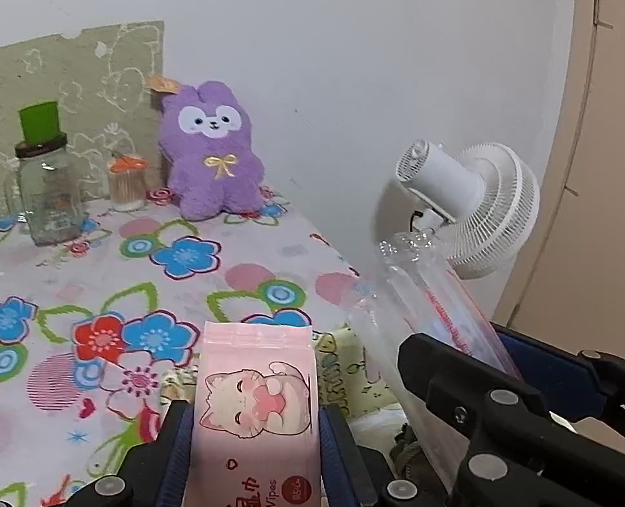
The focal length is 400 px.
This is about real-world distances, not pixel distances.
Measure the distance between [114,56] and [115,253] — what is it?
1.028ft

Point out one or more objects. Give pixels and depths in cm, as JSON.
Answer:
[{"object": "pink wipes pack", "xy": [256, 441], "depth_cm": 10.5}]

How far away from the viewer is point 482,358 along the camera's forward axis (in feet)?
0.37

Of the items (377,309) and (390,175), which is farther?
(390,175)

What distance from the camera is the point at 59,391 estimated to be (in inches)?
10.12

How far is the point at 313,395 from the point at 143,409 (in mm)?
200

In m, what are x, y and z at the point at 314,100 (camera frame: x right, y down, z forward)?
(0.010, -0.279, 0.686)

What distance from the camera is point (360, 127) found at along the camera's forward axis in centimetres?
75.8

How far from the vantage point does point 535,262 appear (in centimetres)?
112.2

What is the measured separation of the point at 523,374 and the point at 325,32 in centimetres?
67.4

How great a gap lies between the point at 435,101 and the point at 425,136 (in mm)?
83

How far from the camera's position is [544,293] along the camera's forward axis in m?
1.10

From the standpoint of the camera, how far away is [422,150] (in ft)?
2.24

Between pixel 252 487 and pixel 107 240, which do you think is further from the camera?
pixel 107 240

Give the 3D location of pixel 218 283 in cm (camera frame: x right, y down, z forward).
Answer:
(-9.9, 3.1, 40.8)

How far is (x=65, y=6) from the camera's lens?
16.28 inches

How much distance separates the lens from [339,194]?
81.5 cm

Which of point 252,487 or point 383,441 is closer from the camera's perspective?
point 252,487
